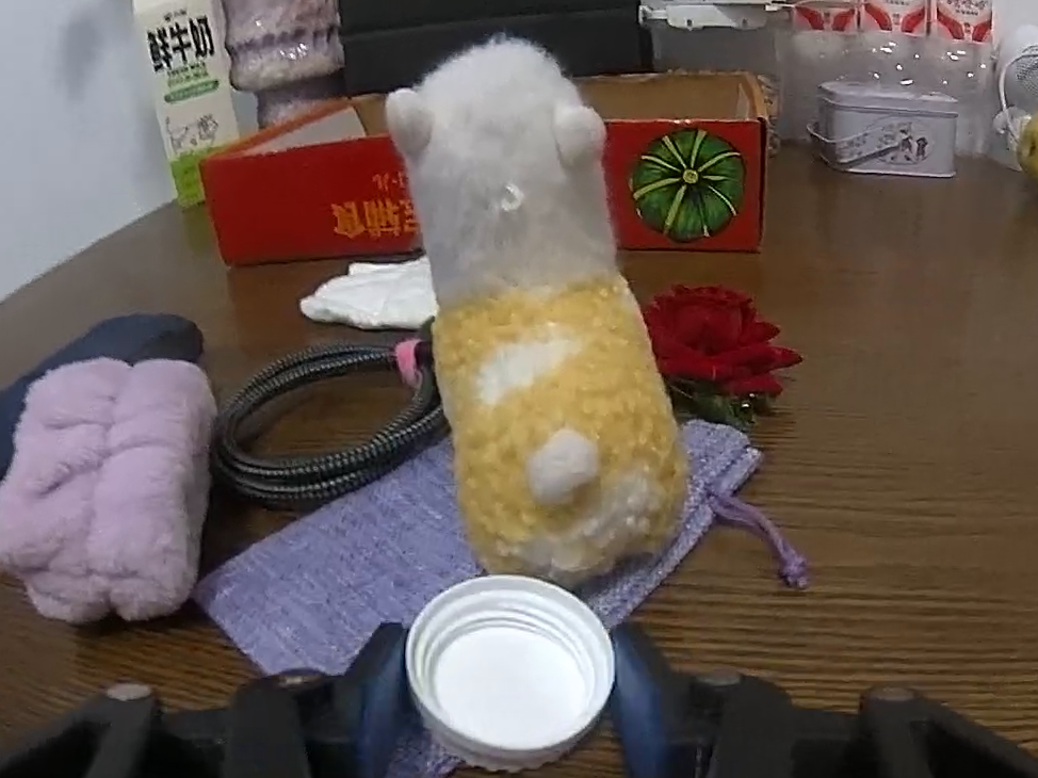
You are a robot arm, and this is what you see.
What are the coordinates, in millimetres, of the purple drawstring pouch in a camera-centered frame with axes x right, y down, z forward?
[-35, 24, 215]
